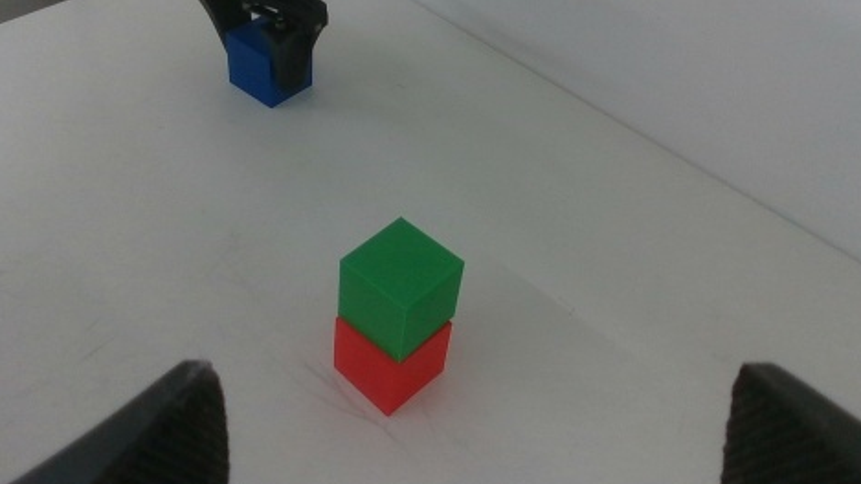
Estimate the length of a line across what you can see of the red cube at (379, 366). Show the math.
Physical size ~ 6.7 cm
Edge pixels: (335, 364), (441, 369)
Size in pixels = sqrt((441 - 335)**2 + (369 - 364)**2) = 106 px
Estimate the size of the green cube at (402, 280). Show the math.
Physical size ~ 6.9 cm
Edge pixels: (361, 333), (434, 241)
Size in pixels = sqrt((434 - 361)**2 + (333 - 241)**2) = 117 px
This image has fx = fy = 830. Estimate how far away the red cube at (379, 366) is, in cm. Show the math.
Depth = focal length * physical size / size in pixels = 830 * 6.7 / 106 = 52.5 cm
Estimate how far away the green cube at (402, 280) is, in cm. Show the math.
Depth = focal length * physical size / size in pixels = 830 * 6.9 / 117 = 48.9 cm
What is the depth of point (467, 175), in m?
0.682
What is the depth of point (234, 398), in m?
0.512
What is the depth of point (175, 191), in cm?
62.5
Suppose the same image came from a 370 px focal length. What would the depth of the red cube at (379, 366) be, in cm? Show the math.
Depth = focal length * physical size / size in pixels = 370 * 6.7 / 106 = 23.4 cm
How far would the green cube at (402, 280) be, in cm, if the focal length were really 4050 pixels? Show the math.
Depth = focal length * physical size / size in pixels = 4050 * 6.9 / 117 = 238.8 cm
